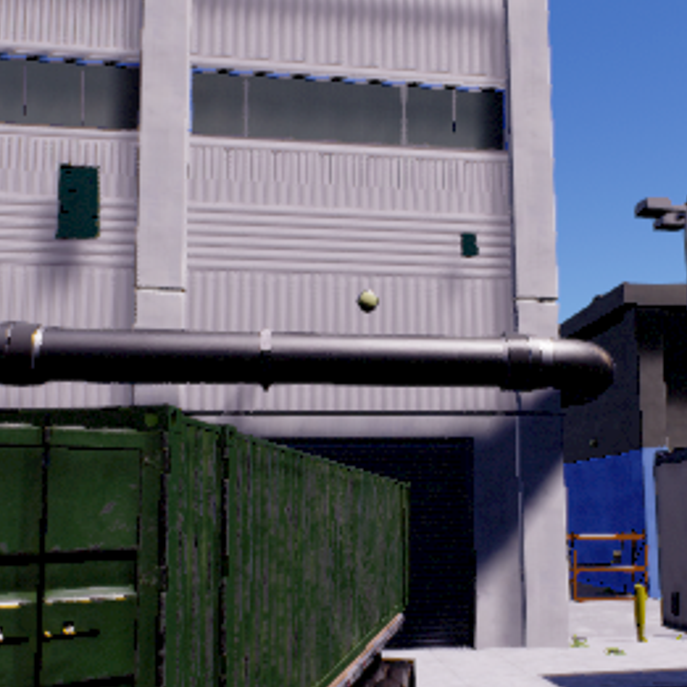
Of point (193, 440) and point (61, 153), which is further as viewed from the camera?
point (61, 153)

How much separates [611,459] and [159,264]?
20.9 meters

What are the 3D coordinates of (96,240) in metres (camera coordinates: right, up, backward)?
(-5.01, 2.05, -18.02)

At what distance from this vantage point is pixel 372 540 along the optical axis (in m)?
10.8

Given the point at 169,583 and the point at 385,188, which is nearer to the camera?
the point at 169,583

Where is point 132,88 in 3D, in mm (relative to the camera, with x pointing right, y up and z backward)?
(-4404, 5375, -18874)

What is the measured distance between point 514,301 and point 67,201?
956 centimetres

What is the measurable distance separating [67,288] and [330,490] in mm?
11219

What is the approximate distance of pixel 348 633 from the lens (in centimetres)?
888

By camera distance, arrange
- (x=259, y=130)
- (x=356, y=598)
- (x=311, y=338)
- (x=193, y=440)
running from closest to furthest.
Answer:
(x=193, y=440) < (x=356, y=598) < (x=311, y=338) < (x=259, y=130)

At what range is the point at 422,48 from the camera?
19522 millimetres

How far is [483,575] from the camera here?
17.3 meters

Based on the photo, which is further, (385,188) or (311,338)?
(385,188)

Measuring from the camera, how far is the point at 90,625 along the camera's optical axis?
3814mm

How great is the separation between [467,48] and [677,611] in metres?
13.2

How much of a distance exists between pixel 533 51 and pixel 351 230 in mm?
6008

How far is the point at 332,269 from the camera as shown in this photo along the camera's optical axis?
1831 cm

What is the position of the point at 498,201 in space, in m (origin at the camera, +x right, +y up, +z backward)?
(3.54, 3.14, -18.95)

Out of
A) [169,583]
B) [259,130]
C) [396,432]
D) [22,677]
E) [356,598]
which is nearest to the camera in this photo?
[22,677]

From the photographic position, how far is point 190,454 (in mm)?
4592

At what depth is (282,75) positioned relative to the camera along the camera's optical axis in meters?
19.2

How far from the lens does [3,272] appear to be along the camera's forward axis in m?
17.7

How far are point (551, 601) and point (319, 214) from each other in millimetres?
9611
